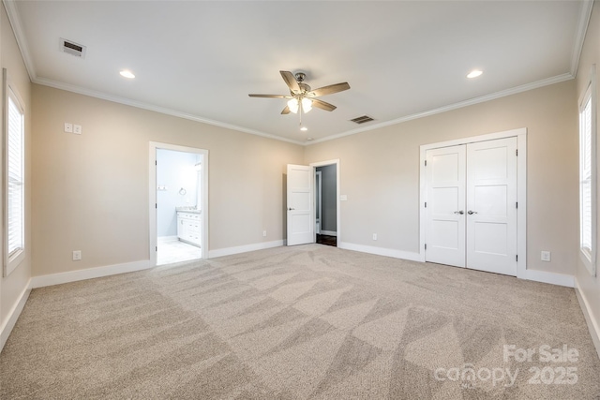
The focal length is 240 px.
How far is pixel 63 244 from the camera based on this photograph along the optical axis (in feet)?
10.9

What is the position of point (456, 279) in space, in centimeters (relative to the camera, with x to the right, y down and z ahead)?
(217, 111, 340)

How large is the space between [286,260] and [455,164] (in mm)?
3305

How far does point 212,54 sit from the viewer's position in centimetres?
264

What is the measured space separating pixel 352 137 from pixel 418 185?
1.84m

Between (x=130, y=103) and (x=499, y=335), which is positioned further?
(x=130, y=103)

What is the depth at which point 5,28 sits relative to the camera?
1985 millimetres

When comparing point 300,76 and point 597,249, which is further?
point 300,76

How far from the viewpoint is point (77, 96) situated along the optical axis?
3.43m

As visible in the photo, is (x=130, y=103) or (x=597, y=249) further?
(x=130, y=103)

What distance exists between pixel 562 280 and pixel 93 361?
16.3ft

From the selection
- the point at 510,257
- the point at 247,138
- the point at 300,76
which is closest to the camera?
the point at 300,76

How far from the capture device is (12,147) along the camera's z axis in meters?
2.37

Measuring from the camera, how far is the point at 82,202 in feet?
11.4

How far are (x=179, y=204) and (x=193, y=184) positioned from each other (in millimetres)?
766

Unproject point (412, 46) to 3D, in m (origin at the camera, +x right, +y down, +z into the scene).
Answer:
(1.15, -1.58, 2.51)

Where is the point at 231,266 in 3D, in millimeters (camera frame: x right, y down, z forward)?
(-1156, 1116, 4102)

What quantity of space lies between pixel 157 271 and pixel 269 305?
230 centimetres

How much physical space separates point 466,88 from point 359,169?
236 cm

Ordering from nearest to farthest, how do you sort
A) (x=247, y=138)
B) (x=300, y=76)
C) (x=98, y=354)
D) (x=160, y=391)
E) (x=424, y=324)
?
(x=160, y=391), (x=98, y=354), (x=424, y=324), (x=300, y=76), (x=247, y=138)

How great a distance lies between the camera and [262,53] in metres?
2.62

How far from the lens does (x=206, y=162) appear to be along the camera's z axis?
15.6 ft

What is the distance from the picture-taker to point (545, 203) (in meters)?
3.25
